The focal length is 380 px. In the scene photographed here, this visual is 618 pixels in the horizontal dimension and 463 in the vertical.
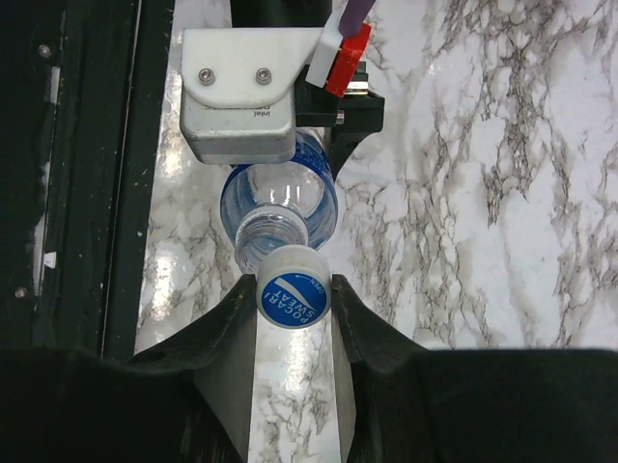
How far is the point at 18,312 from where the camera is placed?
37.5cm

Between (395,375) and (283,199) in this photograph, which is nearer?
(395,375)

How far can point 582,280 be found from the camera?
459 millimetres

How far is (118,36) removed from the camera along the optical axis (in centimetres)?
37.9

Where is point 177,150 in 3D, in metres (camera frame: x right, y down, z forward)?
(-0.139, -0.085, 0.391)

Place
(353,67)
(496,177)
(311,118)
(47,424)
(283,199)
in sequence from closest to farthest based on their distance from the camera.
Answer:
(47,424), (353,67), (311,118), (283,199), (496,177)

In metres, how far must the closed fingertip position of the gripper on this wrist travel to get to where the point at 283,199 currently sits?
0.04

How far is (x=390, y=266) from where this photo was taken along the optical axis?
426mm

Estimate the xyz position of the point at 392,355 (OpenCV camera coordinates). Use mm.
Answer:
(15, 23, 72)

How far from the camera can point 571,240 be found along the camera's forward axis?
1.492 ft

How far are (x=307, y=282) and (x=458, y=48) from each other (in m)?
0.40

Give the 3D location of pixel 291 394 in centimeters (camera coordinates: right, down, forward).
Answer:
(-2.3, 17.8, 41.9)

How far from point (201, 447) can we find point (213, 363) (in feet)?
0.05

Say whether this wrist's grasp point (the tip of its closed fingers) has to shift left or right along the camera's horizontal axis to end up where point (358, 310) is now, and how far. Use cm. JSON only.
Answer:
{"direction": "right", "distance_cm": 1.9}

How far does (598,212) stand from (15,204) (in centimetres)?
64.8

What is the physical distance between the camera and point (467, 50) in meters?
0.42

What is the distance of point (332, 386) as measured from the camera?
0.42 meters

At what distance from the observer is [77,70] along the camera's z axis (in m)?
0.37

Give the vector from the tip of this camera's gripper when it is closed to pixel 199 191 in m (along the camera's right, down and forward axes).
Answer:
(-0.111, -0.064, 0.247)

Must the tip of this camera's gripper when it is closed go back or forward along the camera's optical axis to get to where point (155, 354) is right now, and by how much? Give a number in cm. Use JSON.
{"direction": "back", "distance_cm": 7.4}

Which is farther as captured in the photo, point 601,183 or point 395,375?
point 601,183

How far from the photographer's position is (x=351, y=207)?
0.42 meters

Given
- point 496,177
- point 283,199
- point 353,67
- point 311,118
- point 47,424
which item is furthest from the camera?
point 496,177

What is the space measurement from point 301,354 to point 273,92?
1.112ft

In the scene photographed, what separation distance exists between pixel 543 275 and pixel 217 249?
15.07 inches

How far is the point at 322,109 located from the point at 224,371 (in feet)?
0.32

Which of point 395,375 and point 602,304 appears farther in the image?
point 602,304
